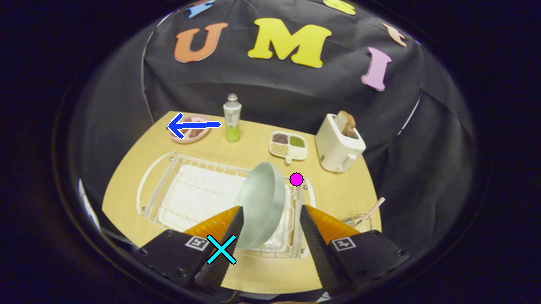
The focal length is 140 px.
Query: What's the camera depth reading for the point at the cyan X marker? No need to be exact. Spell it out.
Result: Six centimetres
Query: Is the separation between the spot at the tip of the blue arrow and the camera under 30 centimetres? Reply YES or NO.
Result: NO
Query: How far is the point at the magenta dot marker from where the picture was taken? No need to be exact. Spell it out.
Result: Thirty-nine centimetres
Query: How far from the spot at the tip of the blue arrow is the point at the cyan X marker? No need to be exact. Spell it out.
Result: Seventy-eight centimetres
